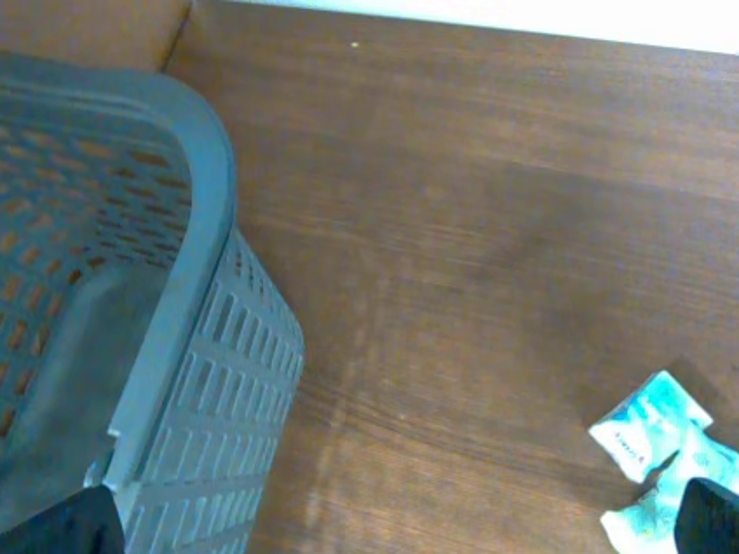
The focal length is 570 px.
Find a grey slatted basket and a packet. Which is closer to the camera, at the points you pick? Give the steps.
Grey slatted basket: at (74, 340), depth ≈ 52.8 cm
Packet: at (638, 432), depth ≈ 41.8 cm
Compare the depths: 41.8 < 52.8
Closer: packet
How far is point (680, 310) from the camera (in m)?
0.470
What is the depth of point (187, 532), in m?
0.313
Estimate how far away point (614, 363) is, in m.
0.466
